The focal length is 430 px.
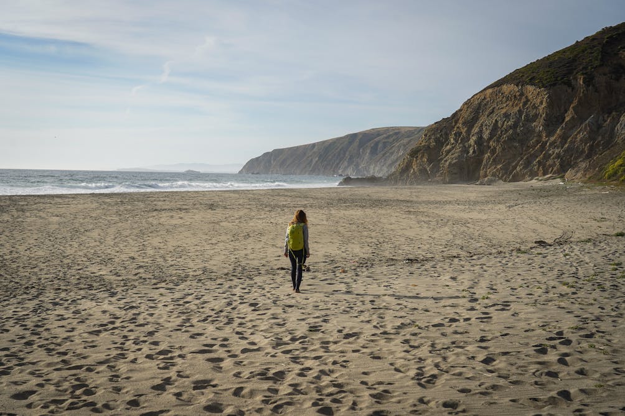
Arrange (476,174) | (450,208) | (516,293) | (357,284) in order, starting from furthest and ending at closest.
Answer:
(476,174) → (450,208) → (357,284) → (516,293)

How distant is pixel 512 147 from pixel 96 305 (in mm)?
50543

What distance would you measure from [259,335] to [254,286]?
300 centimetres

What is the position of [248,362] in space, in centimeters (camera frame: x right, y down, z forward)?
(-77, 187, 516)

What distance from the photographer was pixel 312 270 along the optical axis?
1076 cm

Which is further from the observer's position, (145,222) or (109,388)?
(145,222)

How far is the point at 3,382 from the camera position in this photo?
464 centimetres

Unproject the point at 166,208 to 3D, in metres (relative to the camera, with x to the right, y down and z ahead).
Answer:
(-8.45, 0.00, 24.62)

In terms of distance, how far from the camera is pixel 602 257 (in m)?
10.3

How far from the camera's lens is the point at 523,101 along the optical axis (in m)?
51.2

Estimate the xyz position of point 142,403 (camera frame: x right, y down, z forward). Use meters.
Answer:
(-1.68, 1.94, 4.21)

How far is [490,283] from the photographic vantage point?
8.49 m

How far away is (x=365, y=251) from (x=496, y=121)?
46253 millimetres

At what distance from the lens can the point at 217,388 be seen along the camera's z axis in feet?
14.8

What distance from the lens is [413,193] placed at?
37.2m

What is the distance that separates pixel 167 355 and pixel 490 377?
12.5ft

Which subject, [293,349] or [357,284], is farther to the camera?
[357,284]

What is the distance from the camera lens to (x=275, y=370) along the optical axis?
4930 mm

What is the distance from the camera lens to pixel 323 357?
527 centimetres

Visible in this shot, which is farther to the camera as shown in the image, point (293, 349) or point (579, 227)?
point (579, 227)

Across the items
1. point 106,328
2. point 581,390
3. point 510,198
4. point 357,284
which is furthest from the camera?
point 510,198

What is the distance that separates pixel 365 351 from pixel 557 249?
352 inches

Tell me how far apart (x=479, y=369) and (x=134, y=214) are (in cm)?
2033
